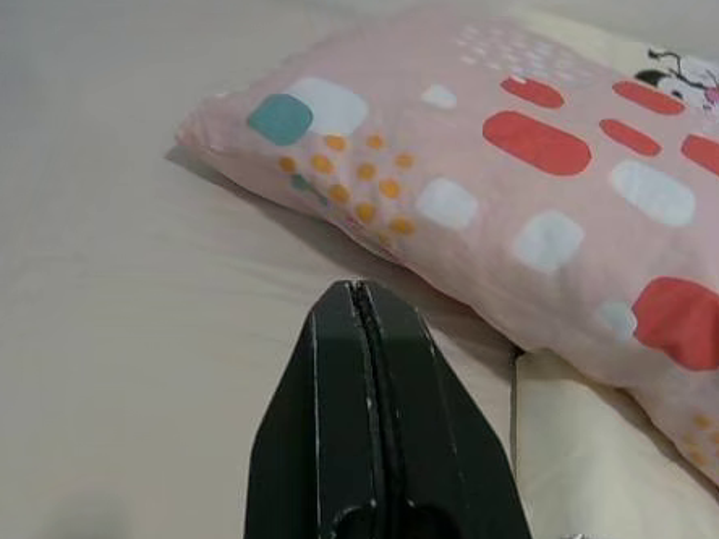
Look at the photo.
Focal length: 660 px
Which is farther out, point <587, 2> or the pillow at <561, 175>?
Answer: point <587, 2>
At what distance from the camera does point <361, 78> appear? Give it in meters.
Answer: 0.513 meters
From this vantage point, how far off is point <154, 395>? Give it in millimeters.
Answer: 424 millimeters
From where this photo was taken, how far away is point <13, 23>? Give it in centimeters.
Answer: 72.5 centimeters
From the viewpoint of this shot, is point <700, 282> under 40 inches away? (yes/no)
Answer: yes
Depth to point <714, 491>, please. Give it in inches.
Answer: 17.7 inches
